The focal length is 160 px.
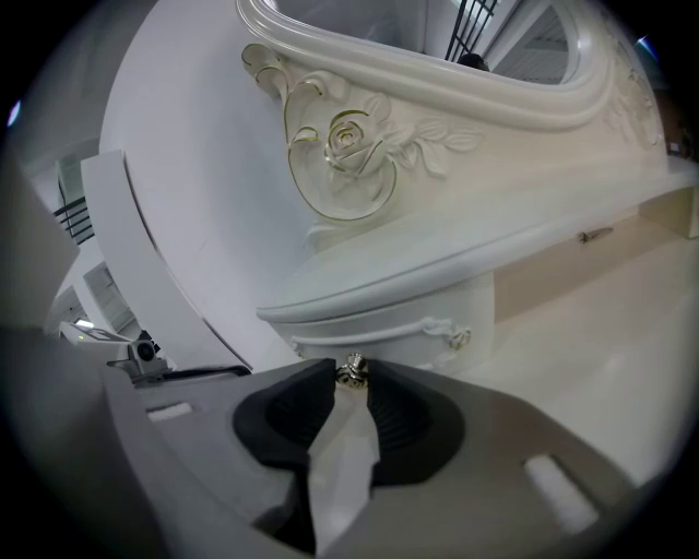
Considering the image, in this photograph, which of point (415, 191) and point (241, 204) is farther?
point (241, 204)

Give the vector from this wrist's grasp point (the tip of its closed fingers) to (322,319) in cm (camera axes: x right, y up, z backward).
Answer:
(-1.0, 2.9, 0.9)

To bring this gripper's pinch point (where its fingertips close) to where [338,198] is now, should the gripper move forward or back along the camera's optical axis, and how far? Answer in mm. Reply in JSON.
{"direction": "forward", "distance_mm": 82}

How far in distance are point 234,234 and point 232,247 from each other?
0.040 metres

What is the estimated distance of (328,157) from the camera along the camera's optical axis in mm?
153

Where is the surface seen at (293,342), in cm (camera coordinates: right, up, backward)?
(-4.8, -5.3, -12.9)

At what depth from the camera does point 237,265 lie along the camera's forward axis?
1.194 ft

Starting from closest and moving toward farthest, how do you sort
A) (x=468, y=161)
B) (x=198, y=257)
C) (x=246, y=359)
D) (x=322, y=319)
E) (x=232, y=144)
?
(x=322, y=319), (x=468, y=161), (x=232, y=144), (x=198, y=257), (x=246, y=359)

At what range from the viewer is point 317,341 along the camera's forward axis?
117 millimetres

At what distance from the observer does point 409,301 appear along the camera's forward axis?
0.254ft

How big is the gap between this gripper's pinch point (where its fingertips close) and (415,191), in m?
0.176

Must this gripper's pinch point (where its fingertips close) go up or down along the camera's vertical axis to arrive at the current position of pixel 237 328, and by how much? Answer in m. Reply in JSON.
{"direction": "down", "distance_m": 0.136}

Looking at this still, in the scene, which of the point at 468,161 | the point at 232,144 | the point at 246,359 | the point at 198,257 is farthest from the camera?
the point at 246,359

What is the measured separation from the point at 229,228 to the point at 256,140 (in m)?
0.196

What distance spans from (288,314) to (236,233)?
12.47 inches

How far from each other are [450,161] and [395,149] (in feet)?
0.190

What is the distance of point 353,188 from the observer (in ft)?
0.583

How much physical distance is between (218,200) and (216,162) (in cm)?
8.1

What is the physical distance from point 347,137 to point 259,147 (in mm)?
182

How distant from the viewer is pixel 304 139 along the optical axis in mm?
154

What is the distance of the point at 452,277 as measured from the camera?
0.064 metres

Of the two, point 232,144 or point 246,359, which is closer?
point 232,144

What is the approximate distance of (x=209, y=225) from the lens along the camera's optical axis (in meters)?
0.326

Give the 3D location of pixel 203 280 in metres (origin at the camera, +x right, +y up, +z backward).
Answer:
(-0.509, -0.003, -0.464)

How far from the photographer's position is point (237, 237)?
0.318 metres

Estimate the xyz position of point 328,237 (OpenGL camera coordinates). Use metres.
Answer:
(-0.030, 0.057, -0.219)

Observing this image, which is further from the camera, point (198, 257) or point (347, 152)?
point (198, 257)
